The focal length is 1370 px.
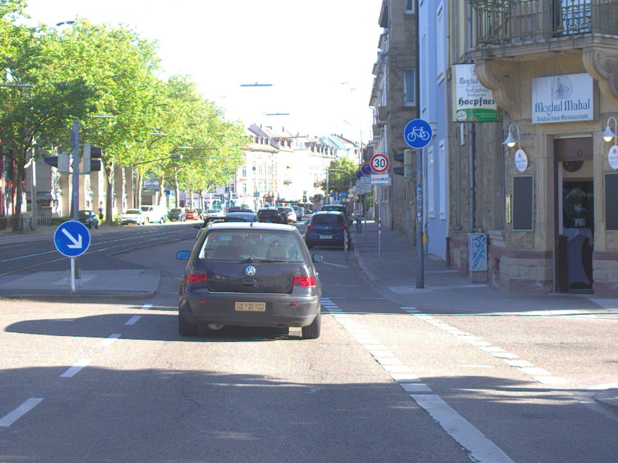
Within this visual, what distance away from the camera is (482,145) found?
1251 inches

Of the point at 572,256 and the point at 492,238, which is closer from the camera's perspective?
the point at 572,256

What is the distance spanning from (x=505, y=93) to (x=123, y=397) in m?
14.8

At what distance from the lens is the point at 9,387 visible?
11.6 meters

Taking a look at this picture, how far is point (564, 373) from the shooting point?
44.6 feet

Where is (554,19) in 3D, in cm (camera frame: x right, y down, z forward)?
(430, -369, 2408)

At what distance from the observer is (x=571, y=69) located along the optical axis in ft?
78.2

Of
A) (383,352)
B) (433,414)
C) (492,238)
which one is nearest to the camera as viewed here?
(433,414)

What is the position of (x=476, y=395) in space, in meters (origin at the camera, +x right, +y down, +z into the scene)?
(1.44, 1.41, 11.86)

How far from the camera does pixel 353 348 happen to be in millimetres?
15670

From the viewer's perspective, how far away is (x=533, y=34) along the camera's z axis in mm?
24373

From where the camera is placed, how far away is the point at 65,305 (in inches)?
836

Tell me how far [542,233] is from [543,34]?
3493 mm

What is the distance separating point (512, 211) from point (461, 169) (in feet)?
28.6

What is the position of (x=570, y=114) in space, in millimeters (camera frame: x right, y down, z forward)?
(4500, -1998, 23664)

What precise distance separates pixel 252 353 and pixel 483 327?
512cm

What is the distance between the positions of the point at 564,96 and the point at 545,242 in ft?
8.51

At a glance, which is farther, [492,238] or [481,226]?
[481,226]

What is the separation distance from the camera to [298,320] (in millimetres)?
15471

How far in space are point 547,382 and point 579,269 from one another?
39.1 feet

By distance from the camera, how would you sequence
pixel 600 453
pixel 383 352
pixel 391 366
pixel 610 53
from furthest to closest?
pixel 610 53
pixel 383 352
pixel 391 366
pixel 600 453

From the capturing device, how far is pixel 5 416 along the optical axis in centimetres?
997

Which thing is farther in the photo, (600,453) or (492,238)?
(492,238)
